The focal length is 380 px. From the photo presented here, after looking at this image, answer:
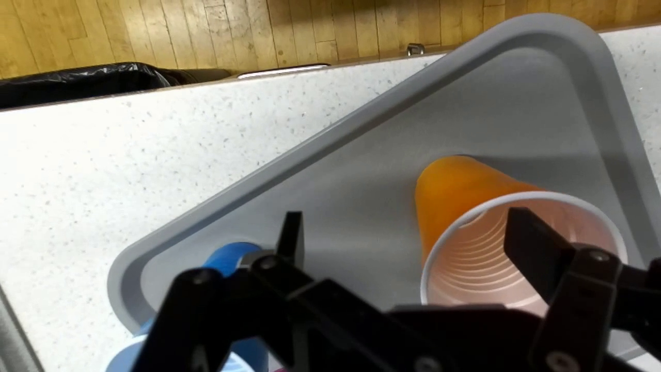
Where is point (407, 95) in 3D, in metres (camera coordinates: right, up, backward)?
(0.049, 0.057, -0.249)

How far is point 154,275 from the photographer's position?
31.9cm

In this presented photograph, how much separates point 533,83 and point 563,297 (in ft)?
0.697

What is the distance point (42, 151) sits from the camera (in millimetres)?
286

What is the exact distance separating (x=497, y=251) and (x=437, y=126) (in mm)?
95

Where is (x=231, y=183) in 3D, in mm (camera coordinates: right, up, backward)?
(-80, -2, -292)

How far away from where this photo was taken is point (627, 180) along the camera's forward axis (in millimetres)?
270

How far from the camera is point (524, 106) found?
0.264 meters

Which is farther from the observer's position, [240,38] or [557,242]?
[240,38]

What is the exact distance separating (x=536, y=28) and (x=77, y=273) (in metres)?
0.396

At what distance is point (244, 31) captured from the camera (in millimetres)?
1078

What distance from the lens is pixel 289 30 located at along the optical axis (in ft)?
3.522

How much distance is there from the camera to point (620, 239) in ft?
0.532

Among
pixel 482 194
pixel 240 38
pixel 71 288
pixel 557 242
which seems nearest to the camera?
pixel 557 242

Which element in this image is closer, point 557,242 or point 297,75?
point 557,242

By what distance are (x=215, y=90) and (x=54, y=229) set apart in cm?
18.3

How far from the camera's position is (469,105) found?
26.4 cm
